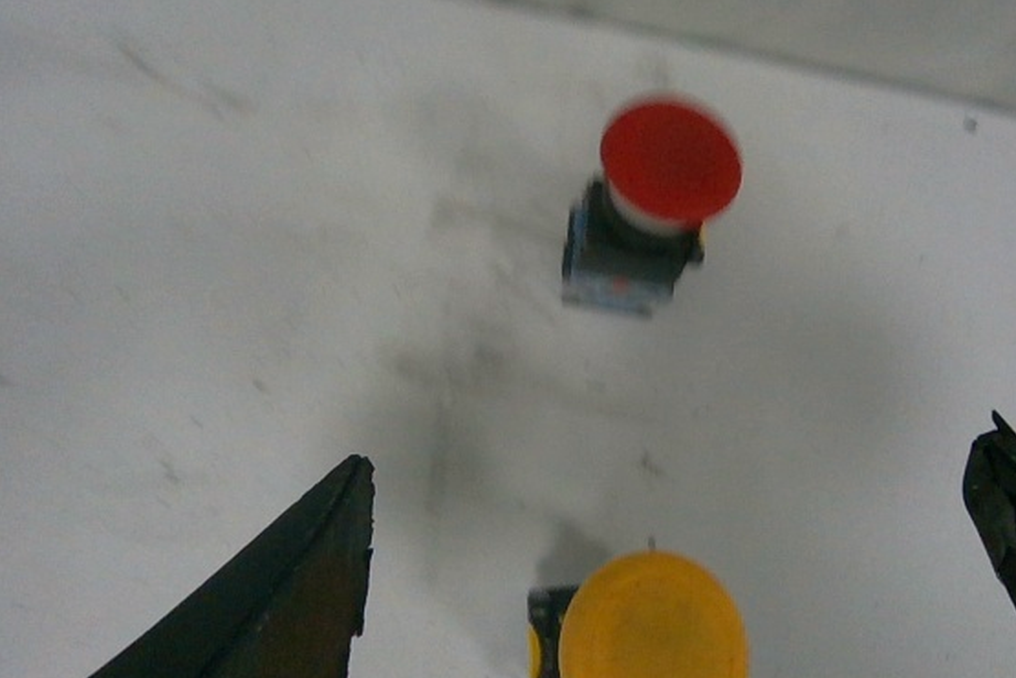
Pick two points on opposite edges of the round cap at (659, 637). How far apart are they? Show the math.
Real size ≈ 3.6 cm
Edges: (561, 637), (745, 637)
Size in pixels = 745 − 561 = 184 px
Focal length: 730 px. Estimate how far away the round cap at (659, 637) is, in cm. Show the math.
Distance = focal length × real size / size in pixels = 730 × 3.6 / 184 = 14.3 cm
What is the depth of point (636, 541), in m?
0.219
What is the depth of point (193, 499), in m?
0.199
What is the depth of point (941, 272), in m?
0.282
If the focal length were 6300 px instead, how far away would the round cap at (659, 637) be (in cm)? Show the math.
Distance = focal length × real size / size in pixels = 6300 × 3.6 / 184 = 123.3 cm
